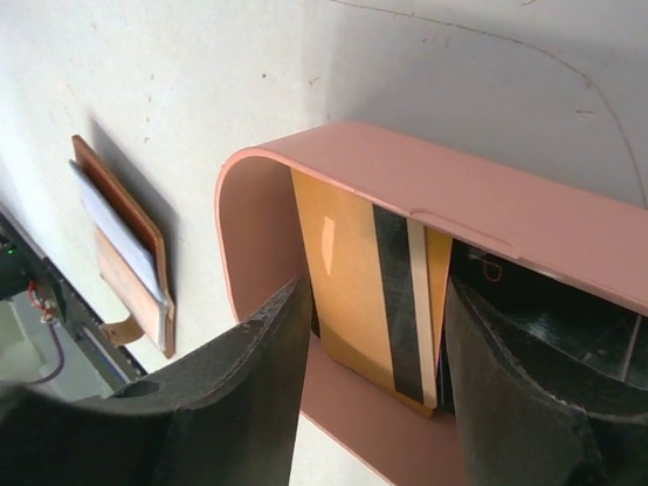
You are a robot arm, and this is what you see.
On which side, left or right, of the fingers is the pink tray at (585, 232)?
It's right for the pink tray at (585, 232).
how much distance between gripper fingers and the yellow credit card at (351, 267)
approx 2 centimetres
